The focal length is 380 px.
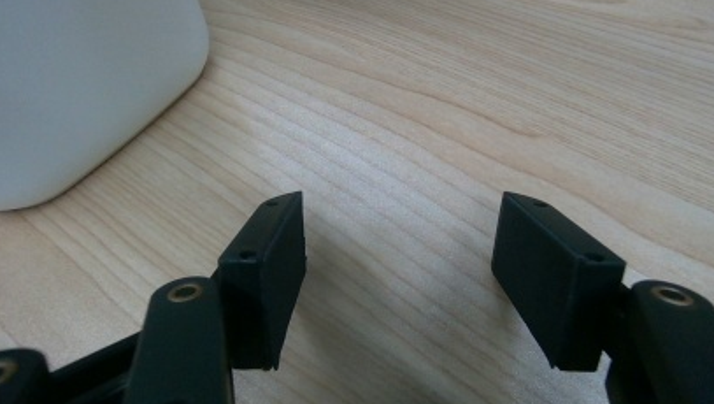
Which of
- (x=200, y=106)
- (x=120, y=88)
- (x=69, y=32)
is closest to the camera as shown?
(x=69, y=32)

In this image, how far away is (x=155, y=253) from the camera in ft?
0.376

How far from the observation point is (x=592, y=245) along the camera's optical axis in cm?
6.5

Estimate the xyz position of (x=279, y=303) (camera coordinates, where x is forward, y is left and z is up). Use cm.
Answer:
(7.6, 1.5, -2.0)

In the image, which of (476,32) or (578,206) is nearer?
(578,206)

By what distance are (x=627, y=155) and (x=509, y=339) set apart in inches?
3.02

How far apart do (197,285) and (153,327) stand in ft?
0.037

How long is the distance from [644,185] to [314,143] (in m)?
0.108

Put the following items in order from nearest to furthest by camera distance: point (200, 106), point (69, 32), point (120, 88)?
point (69, 32)
point (120, 88)
point (200, 106)

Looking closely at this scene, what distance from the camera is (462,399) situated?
3.56 inches

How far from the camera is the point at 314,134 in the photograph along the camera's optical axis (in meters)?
0.135

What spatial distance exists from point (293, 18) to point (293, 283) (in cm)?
13.1

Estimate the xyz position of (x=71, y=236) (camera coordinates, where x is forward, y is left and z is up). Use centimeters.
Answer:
(11.9, 8.9, -1.1)

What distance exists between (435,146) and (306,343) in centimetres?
7.5

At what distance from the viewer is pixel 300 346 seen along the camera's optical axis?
9.9cm

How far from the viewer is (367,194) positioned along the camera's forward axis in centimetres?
12.2

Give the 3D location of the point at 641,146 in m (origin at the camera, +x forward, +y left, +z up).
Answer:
(0.126, -0.096, 0.019)

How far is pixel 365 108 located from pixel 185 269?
0.267 feet

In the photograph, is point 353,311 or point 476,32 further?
point 476,32

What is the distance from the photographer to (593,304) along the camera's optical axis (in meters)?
0.064

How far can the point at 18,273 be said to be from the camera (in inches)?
4.46

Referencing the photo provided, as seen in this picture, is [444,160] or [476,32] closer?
[444,160]

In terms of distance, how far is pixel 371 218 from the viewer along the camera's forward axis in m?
0.117
